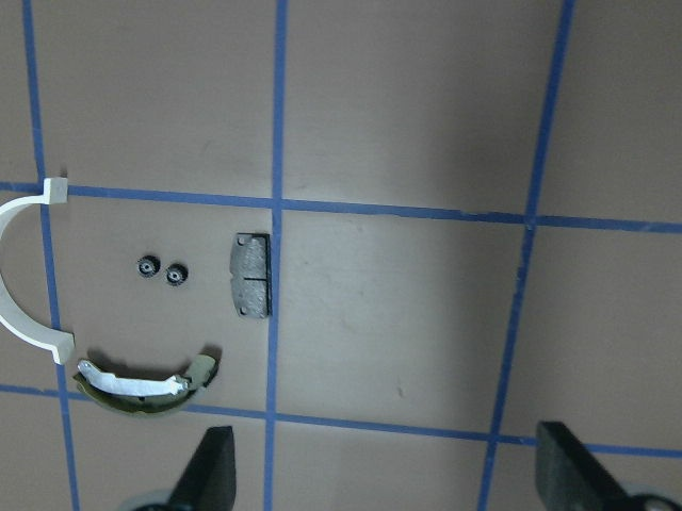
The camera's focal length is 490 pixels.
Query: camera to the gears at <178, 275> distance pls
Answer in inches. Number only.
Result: 20
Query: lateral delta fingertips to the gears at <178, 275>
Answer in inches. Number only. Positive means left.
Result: 7
